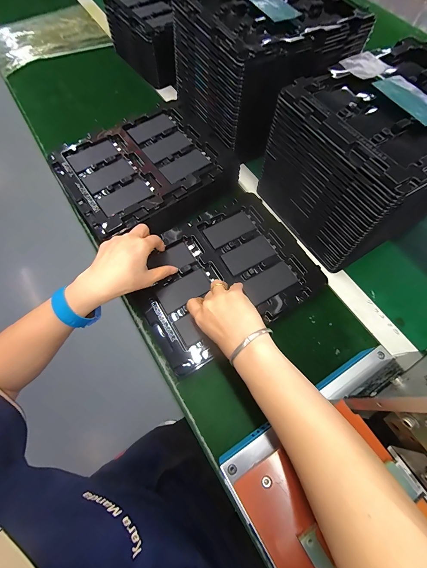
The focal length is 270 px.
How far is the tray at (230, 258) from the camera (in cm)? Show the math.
Edges: (145, 323), (290, 233)
Actual size ~ 27.5 cm
Size in the image = sqrt((290 - 145)**2 + (323 - 233)**2) = 171 px
Distance from the camera = focal length * actual size / size in the image = 270 * 27.5 / 171 = 43.4 cm
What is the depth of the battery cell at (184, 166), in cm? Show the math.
Edges: (165, 177), (205, 156)
Actual size ~ 7.9 cm
Size in the image = sqrt((205 - 165)**2 + (177 - 156)**2) = 45 px
Distance from the camera = focal length * actual size / size in the image = 270 * 7.9 / 45 = 47.4 cm
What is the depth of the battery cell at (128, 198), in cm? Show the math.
Edges: (102, 210), (147, 186)
Actual size ~ 8.5 cm
Size in the image = sqrt((147 - 102)**2 + (210 - 186)**2) = 51 px
Distance from the camera = focal length * actual size / size in the image = 270 * 8.5 / 51 = 45.0 cm
